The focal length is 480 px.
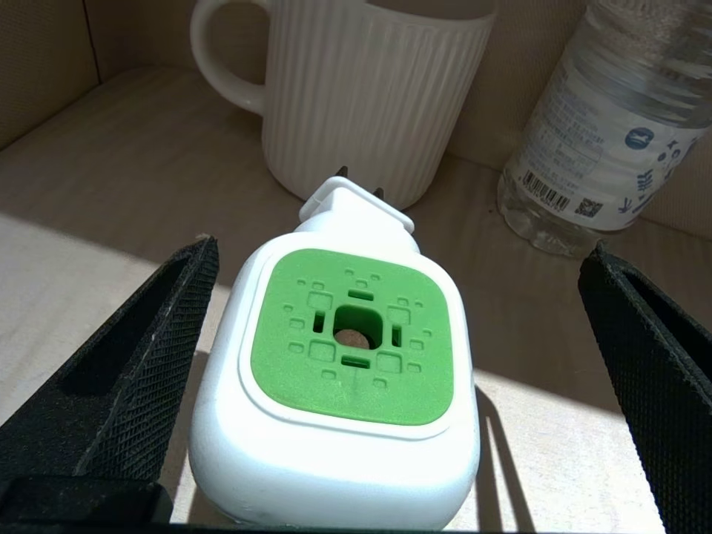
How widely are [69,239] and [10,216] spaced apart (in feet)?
0.088

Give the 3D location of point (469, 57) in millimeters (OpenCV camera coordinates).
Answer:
(47, -86, 199)

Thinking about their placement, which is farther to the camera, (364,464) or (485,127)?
(485,127)

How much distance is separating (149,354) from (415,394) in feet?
0.151

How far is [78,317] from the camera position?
0.166m

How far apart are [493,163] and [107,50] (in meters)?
0.229

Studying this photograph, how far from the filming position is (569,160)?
0.708ft

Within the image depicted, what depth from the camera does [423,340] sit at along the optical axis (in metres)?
0.092

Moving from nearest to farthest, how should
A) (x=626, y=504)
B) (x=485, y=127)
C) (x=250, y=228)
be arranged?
(x=626, y=504) < (x=250, y=228) < (x=485, y=127)

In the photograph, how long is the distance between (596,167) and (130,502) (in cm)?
21.3

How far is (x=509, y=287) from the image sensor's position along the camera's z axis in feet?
0.726

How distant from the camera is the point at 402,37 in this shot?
0.182 metres

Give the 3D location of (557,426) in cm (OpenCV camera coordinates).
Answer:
(7.6, 6.0, 18.0)

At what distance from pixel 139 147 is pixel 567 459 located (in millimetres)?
230

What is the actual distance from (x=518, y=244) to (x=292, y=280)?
175 millimetres

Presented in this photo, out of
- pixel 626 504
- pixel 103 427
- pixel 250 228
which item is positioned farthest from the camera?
pixel 250 228

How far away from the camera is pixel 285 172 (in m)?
0.231

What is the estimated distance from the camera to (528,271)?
230mm

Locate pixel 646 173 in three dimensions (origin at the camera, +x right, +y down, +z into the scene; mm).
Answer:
(125, -40, 206)

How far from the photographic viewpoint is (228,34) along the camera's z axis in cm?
25.2

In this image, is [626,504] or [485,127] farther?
[485,127]

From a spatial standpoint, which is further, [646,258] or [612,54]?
[646,258]

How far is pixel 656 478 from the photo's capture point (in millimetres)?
84
